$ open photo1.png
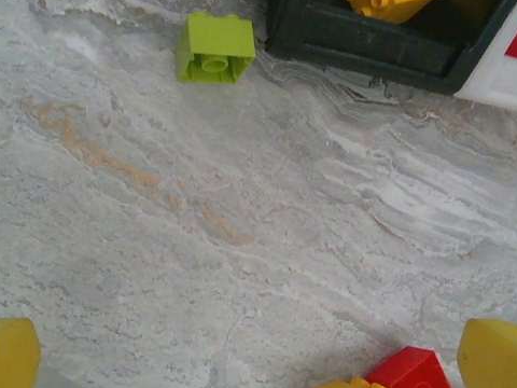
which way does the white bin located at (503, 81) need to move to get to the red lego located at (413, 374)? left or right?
left
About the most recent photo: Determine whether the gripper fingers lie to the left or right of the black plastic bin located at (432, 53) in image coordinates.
left
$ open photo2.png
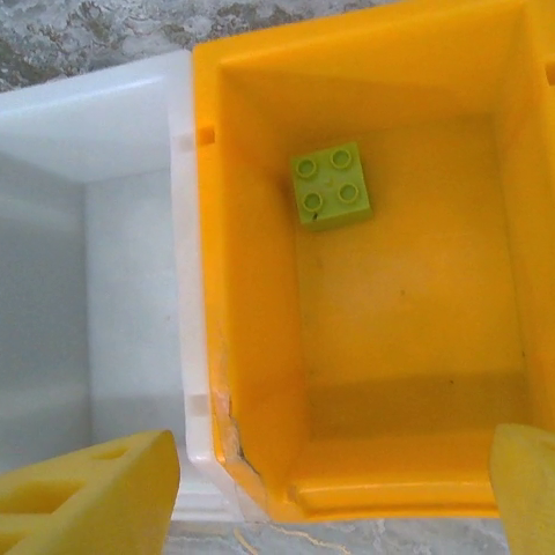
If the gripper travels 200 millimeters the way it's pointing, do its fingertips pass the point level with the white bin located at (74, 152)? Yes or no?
yes
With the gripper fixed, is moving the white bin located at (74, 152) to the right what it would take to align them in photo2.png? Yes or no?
yes
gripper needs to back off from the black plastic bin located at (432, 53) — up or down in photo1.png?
down
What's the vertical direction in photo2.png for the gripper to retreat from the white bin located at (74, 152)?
down
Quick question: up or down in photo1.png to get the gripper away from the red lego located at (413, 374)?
up
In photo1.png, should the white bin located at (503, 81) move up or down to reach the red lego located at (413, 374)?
down
